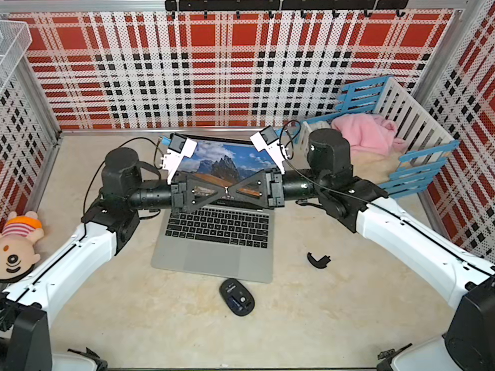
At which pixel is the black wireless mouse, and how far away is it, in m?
(240, 301), 0.846 m
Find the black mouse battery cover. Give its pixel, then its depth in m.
(321, 263), 0.937 m
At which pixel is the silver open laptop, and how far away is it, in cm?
(236, 241), 97.0 cm
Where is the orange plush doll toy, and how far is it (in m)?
(12, 255), 0.867 m
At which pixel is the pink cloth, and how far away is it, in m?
(372, 134), 1.021 m
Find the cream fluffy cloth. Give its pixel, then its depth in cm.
(373, 166), 103.1 cm
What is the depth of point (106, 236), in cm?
58.0
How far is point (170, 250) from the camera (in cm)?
96.9
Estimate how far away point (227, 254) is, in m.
0.944
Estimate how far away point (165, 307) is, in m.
0.867
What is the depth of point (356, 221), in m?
0.585
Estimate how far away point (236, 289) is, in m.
0.869
